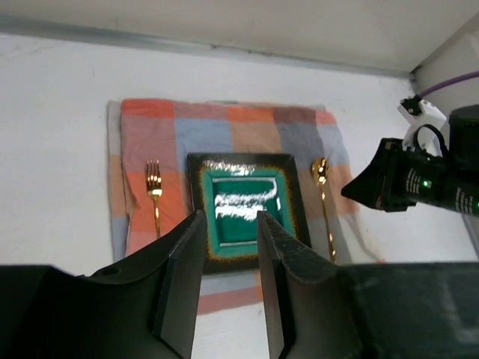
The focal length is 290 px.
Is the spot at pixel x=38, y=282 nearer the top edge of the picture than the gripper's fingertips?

No.

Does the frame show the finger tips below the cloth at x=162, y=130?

Yes.

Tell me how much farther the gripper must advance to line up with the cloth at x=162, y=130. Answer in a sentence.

The remaining forward travel before the fingers are even with the cloth at x=162, y=130 is 313 mm.

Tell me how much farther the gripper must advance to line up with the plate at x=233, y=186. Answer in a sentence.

The remaining forward travel before the fingers are even with the plate at x=233, y=186 is 245 mm.

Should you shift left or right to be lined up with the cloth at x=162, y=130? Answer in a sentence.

The side of the gripper that the cloth at x=162, y=130 is on is the left.

